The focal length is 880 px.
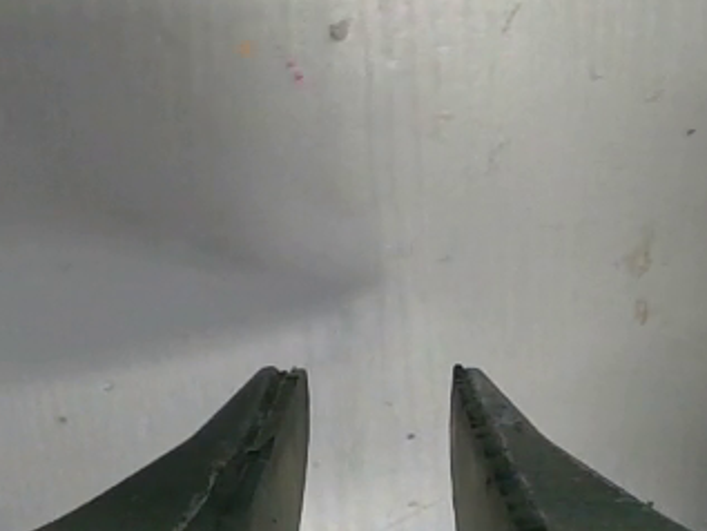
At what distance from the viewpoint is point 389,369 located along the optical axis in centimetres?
18.1

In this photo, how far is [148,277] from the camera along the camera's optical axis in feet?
0.528

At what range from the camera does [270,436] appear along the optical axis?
10.9 centimetres

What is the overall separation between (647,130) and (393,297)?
61mm

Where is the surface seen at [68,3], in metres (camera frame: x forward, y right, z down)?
(0.141, -0.046, -0.042)

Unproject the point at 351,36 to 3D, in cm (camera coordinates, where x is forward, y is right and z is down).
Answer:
(15.4, 0.0, -4.0)

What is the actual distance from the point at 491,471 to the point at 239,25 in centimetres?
8.9

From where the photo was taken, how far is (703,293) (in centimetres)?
19.3

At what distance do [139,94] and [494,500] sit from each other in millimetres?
94

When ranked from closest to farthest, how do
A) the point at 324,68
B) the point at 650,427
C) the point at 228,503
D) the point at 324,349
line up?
1. the point at 228,503
2. the point at 324,68
3. the point at 324,349
4. the point at 650,427

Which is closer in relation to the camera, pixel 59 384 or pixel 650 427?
pixel 59 384

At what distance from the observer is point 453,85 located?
16.2 cm

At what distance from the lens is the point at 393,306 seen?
0.575ft

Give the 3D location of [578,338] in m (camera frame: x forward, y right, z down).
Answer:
(0.189, 0.049, 0.016)

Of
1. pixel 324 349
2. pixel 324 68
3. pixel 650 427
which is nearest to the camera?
pixel 324 68

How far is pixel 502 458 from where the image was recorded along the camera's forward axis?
10.0 centimetres

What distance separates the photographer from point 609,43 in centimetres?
16.6

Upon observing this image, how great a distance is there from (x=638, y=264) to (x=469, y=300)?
3.9 centimetres

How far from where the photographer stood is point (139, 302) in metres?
0.162

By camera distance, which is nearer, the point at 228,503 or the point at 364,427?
the point at 228,503

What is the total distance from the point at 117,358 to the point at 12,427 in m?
0.024

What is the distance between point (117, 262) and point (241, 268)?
0.074ft

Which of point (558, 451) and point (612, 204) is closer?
point (558, 451)
